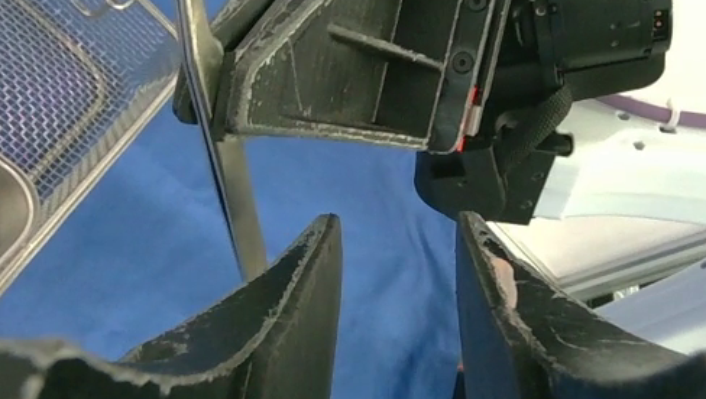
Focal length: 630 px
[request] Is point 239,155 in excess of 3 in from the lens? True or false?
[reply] true
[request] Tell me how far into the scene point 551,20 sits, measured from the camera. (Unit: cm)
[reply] 24.3 cm
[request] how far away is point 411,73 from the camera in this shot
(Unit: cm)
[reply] 17.2 cm
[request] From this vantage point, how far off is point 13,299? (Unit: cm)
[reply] 37.0 cm
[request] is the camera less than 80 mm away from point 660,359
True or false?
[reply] true
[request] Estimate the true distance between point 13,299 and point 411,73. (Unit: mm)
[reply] 299 mm
